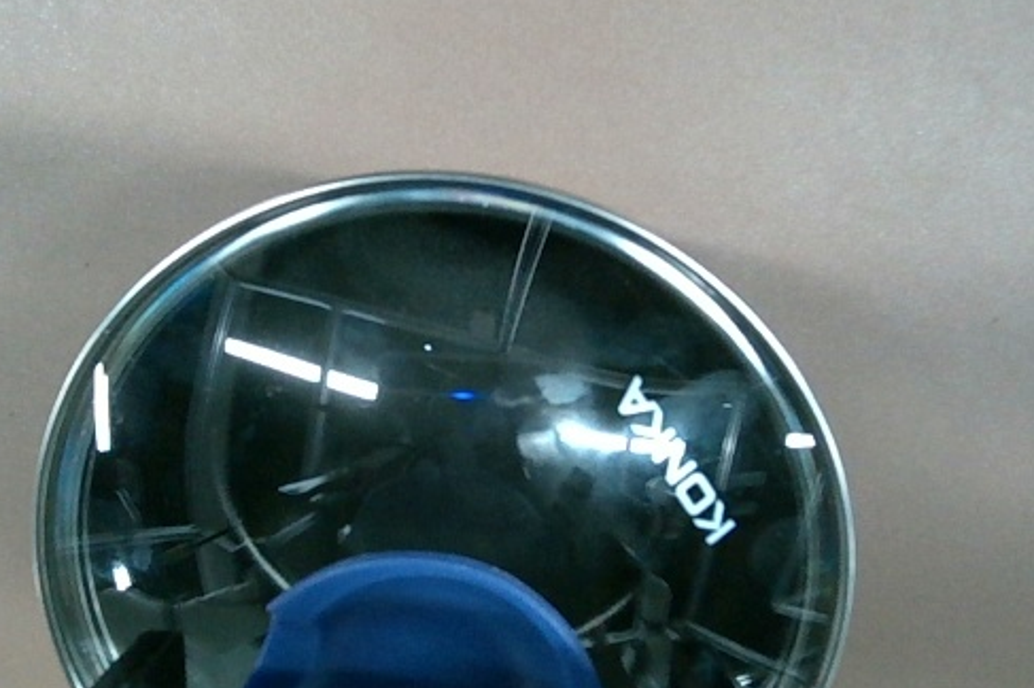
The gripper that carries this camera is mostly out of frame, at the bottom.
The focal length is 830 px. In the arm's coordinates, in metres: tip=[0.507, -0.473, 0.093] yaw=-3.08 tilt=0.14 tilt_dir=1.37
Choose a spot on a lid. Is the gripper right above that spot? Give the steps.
Lid: pixel (395, 364)
Where the gripper would land: (428, 685)
Gap right in the image ≈ -0.011 m
Gap up in the image ≈ 0.054 m
Image right, in the arm's axes = (cos(yaw), sin(yaw)) = (cos(-3.08), sin(-3.08)) = (-0.998, -0.062)
Image up, in the arm's axes = (-sin(yaw), cos(yaw)) = (0.062, -0.998)
Move = gap right × image right + gap up × image up = -0.011 × (-0.998, -0.062) + 0.054 × (0.062, -0.998) = (0.014, -0.053) m
New position = tip + move = (0.507, -0.473) + (0.014, -0.053) = (0.521, -0.526) m
Length of the move = √(0.014² + (-0.053)²) = 0.055 m
Lined up (within 0.02 m)? 0.055 ≥ 0.02, so no
